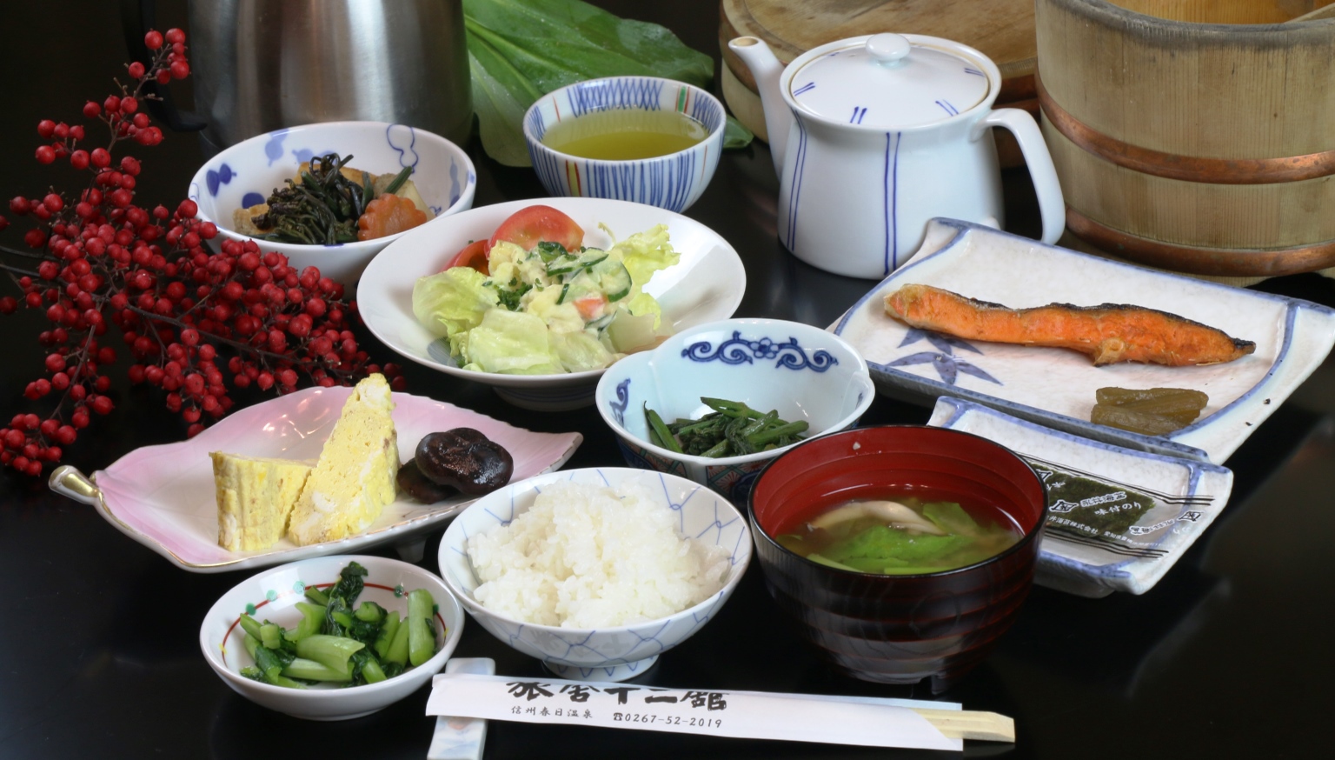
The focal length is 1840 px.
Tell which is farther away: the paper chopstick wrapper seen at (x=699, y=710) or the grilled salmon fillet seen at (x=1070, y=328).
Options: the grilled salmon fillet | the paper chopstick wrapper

the grilled salmon fillet

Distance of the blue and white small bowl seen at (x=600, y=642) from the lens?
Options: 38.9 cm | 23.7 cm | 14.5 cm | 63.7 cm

63.7 cm

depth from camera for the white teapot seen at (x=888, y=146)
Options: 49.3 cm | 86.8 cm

86.8 cm

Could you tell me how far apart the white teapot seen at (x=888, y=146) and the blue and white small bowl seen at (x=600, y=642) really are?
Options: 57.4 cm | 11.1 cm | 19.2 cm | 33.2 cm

33.2 cm

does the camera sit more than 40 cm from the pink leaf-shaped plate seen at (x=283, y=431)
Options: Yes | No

Yes

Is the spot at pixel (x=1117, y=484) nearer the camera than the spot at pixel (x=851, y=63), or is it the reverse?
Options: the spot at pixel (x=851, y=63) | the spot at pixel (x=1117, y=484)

the spot at pixel (x=1117, y=484)

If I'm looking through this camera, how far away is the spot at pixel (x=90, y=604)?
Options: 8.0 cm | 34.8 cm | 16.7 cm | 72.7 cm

72.7 cm

